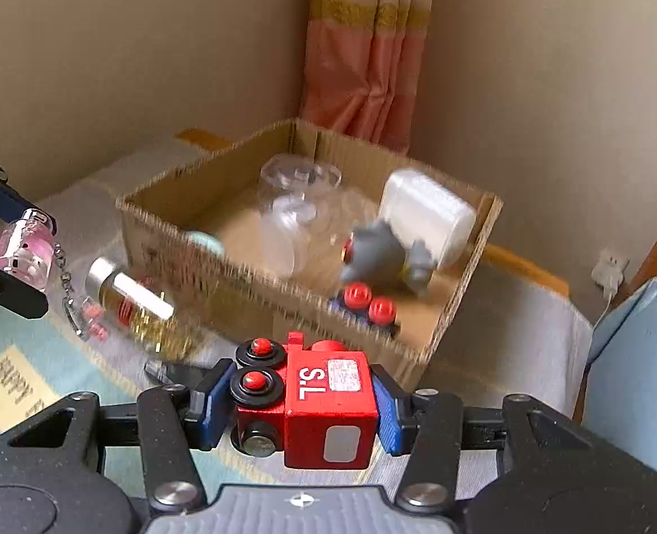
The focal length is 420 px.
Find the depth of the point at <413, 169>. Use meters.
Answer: 0.427 m
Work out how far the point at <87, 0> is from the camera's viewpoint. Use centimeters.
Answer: 37.8 cm
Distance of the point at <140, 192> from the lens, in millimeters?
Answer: 307 mm
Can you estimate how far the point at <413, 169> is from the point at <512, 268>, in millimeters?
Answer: 155 mm
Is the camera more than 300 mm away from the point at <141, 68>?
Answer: Yep
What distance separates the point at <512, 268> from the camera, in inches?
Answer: 17.2 in
